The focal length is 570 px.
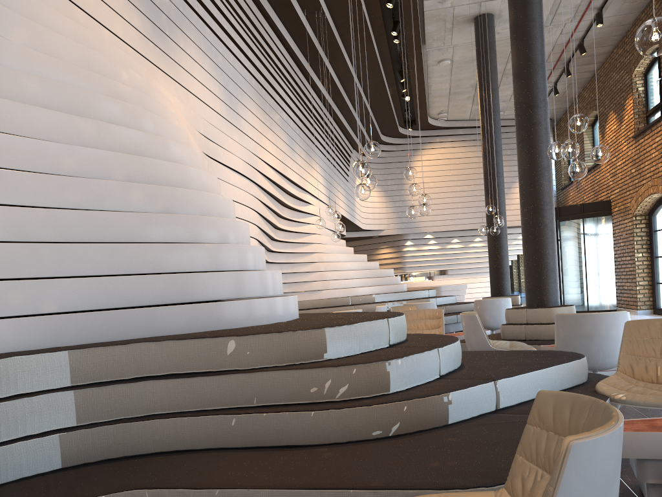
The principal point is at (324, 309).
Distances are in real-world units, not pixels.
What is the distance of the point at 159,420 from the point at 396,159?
56.0 feet

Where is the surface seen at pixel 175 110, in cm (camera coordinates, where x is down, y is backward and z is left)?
(-164, -469, 122)

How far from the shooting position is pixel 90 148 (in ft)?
10.3

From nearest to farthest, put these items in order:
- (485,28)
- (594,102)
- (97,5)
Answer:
(97,5), (485,28), (594,102)

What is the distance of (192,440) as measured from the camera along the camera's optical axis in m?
2.71

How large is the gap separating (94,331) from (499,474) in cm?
206

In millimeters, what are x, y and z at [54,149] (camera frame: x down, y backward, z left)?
(-839, -2986, 1413)

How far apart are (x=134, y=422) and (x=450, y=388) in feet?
5.13

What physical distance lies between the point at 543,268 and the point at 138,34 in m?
4.76

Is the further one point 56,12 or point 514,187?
point 514,187

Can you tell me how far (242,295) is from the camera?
11.8 ft

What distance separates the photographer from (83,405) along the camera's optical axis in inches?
104

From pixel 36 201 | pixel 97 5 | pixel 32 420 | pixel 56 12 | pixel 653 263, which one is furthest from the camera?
pixel 653 263

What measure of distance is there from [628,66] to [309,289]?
853 cm

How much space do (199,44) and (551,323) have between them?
475cm

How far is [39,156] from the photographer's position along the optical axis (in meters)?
2.92

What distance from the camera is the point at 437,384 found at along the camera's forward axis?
3065mm

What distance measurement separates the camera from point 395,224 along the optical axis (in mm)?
18711

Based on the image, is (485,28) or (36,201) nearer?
(36,201)

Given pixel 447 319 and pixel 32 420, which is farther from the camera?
pixel 447 319

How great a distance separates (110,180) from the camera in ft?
10.6

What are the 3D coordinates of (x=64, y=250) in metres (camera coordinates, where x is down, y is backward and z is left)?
(-0.31, -2.91, 1.33)

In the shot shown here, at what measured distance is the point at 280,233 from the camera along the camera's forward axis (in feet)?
32.2
